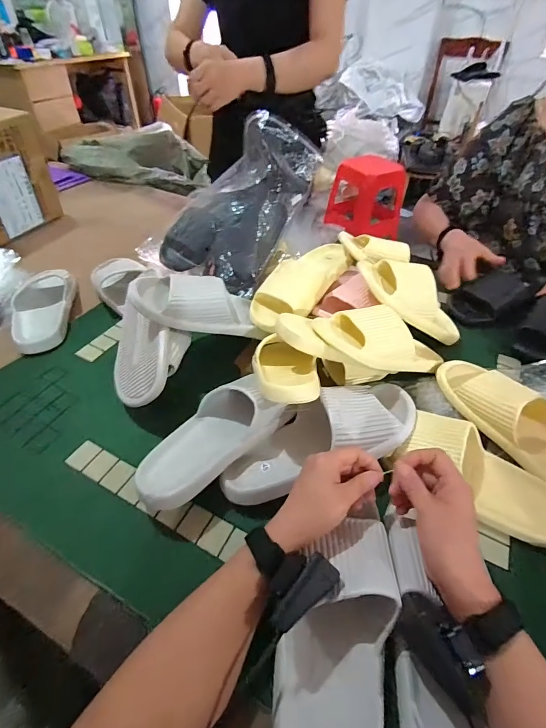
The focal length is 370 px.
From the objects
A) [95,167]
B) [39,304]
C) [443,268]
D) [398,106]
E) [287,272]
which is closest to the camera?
[287,272]

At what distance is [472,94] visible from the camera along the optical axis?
2181 mm

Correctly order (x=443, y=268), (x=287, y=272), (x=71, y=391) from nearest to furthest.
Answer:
1. (x=71, y=391)
2. (x=287, y=272)
3. (x=443, y=268)

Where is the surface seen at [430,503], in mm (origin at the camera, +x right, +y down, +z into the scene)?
(156, 140, 362)

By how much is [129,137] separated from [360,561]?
1.454m

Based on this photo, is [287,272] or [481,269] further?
[481,269]

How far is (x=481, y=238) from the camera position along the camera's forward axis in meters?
0.949

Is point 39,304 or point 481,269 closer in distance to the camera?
point 39,304

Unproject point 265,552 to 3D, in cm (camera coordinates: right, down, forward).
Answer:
(-0.7, 18.0, 34.7)

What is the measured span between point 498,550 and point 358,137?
2417 millimetres

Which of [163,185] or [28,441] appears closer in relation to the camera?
[28,441]

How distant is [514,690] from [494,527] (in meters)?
0.189

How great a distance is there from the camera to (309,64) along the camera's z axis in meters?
0.796

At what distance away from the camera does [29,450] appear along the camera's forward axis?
0.495m

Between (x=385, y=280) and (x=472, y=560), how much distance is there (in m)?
0.434

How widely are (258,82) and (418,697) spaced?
39.74 inches

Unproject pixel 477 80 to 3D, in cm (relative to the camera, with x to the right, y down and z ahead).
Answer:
(118.3, -163.4, 211.5)

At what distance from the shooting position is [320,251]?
0.726m

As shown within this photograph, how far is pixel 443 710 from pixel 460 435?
275 millimetres

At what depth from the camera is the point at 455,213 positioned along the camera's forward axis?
940mm

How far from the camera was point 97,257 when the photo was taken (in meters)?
1.486

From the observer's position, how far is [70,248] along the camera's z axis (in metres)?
1.398

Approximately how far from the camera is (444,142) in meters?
2.160
